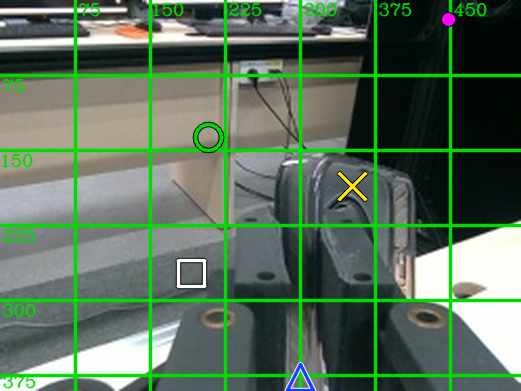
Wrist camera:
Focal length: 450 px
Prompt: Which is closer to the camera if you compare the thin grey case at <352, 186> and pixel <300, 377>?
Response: Pixel <300, 377>.

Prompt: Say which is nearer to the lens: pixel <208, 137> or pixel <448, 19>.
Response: Pixel <448, 19>.

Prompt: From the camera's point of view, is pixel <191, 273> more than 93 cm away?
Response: Yes.

